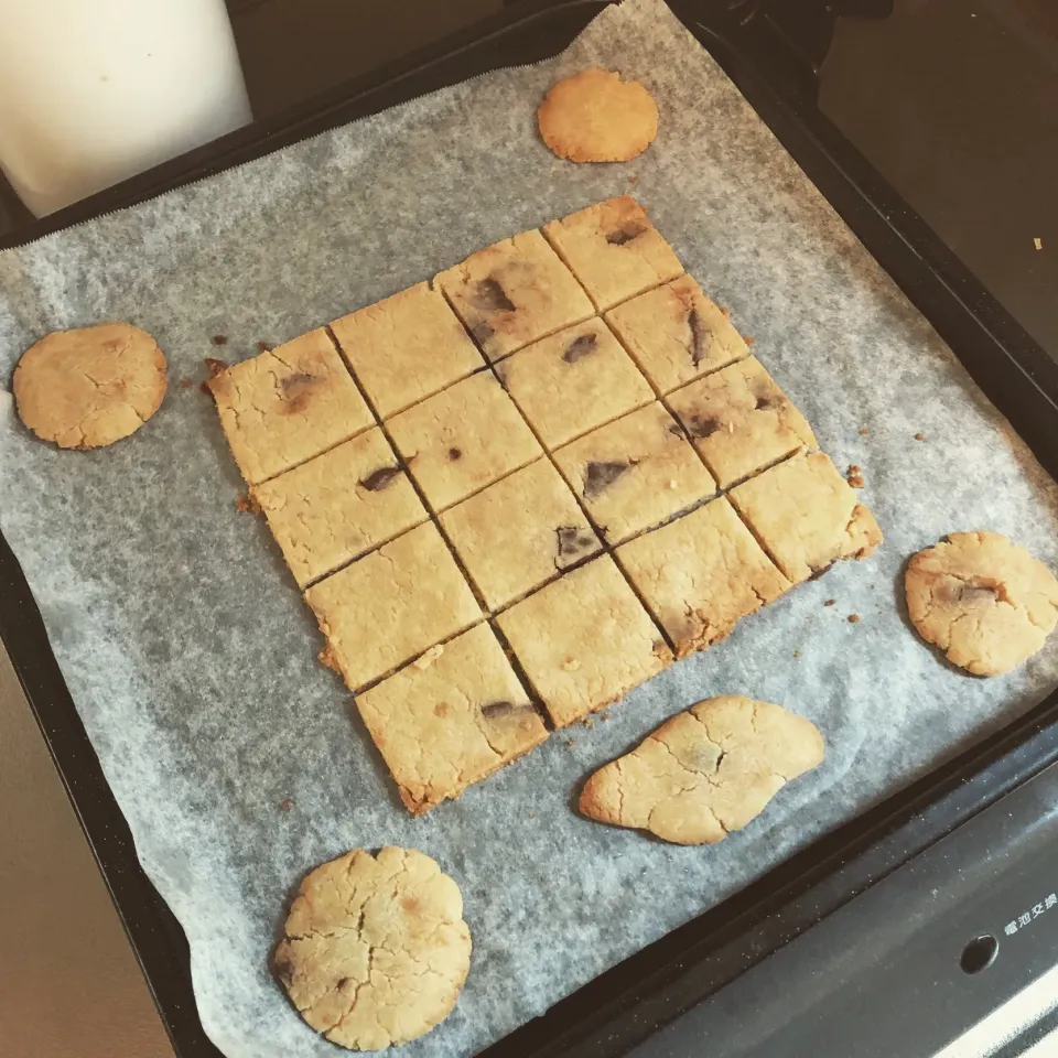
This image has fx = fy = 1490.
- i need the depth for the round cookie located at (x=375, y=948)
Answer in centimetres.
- 44.7cm
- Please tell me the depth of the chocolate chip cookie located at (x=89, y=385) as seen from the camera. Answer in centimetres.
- 51.1cm
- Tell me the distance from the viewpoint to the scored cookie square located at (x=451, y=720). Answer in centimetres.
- 47.6cm
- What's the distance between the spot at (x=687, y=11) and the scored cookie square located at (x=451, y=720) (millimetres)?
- 287mm
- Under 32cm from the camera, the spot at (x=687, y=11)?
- No
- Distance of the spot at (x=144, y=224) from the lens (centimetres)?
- 53.2cm
